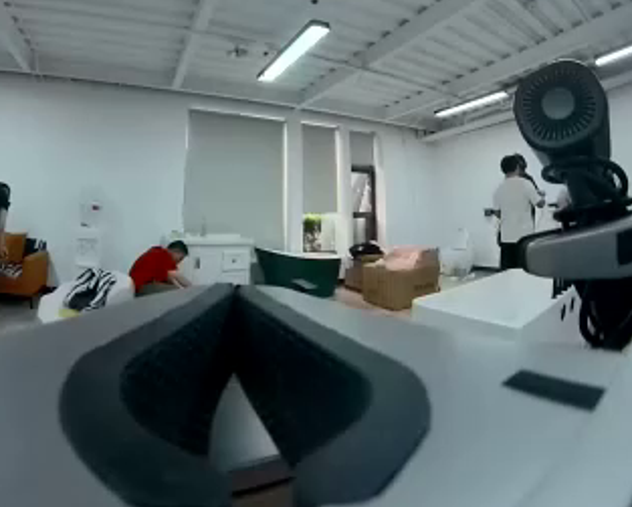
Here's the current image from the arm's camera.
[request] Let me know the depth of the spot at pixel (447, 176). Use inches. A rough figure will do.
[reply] 231in
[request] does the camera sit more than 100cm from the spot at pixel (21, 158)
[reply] yes
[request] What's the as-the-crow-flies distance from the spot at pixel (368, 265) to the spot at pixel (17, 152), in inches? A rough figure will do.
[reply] 177in
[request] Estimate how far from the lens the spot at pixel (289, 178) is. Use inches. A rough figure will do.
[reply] 169in
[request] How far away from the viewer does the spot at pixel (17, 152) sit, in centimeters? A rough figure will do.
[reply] 232cm
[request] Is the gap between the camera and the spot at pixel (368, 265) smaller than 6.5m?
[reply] yes
